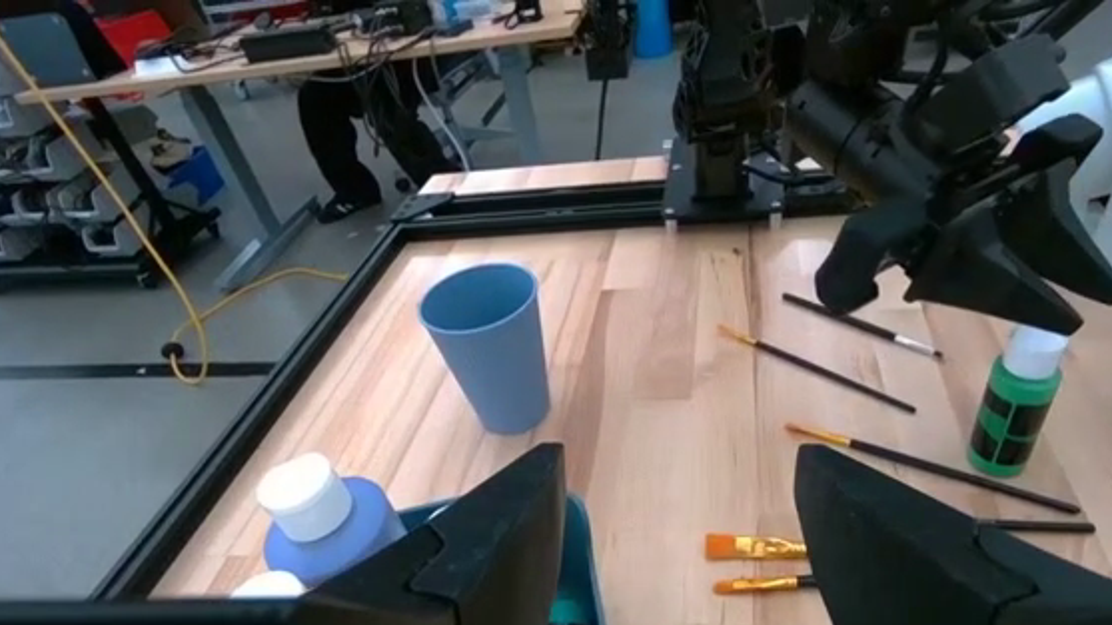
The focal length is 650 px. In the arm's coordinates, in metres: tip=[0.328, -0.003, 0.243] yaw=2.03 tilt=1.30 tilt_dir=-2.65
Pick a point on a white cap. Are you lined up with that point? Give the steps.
White cap: at (304, 496)
Spot straight below the gripper: below the image
Offset right in the image ≈ -0.138 m
Offset up in the image ≈ 0.085 m
Image right, in the arm's axes = (cos(yaw), sin(yaw)) = (cos(2.03), sin(2.03)) = (-0.443, 0.896)
Image up, in the arm's axes = (-sin(yaw), cos(yaw)) = (-0.896, -0.443)
Move = offset right * image right + offset up * image up = -0.138 * (-0.443, 0.896) + 0.085 * (-0.896, -0.443) = (-0.015, -0.161) m
Target = tip + move = (0.328, -0.003) + (-0.015, -0.161) = (0.313, -0.164) m
Length of the move = sqrt((-0.015)^2 + (-0.161)^2) = 0.162 m
Lined up (within 0.02 m)? 0.162 >= 0.02, so no
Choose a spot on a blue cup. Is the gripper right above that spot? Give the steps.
Blue cup: at (490, 298)
Spot straight below the gripper: below the image
Offset right in the image ≈ -0.125 m
Offset up in the image ≈ 0.329 m
Image right, in the arm's axes = (cos(yaw), sin(yaw)) = (cos(2.03), sin(2.03)) = (-0.443, 0.896)
Image up, in the arm's axes = (-sin(yaw), cos(yaw)) = (-0.896, -0.443)
Move = offset right * image right + offset up * image up = -0.125 * (-0.443, 0.896) + 0.329 * (-0.896, -0.443) = (-0.239, -0.258) m
Target = tip + move = (0.328, -0.003) + (-0.239, -0.258) = (0.089, -0.261) m
Length of the move = sqrt((-0.239)^2 + (-0.258)^2) = 0.352 m
Lined up (within 0.02 m)? 0.352 >= 0.02, so no
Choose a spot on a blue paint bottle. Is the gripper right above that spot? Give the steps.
Blue paint bottle: at (334, 526)
Spot straight below the gripper: below the image
Offset right in the image ≈ -0.132 m
Offset up in the image ≈ 0.084 m
Image right, in the arm's axes = (cos(yaw), sin(yaw)) = (cos(2.03), sin(2.03)) = (-0.443, 0.896)
Image up, in the arm's axes = (-sin(yaw), cos(yaw)) = (-0.896, -0.443)
Move = offset right * image right + offset up * image up = -0.132 * (-0.443, 0.896) + 0.084 * (-0.896, -0.443) = (-0.017, -0.155) m
Target = tip + move = (0.328, -0.003) + (-0.017, -0.155) = (0.311, -0.158) m
Length of the move = sqrt((-0.017)^2 + (-0.155)^2) = 0.156 m
Lined up (within 0.02 m)? 0.156 >= 0.02, so no
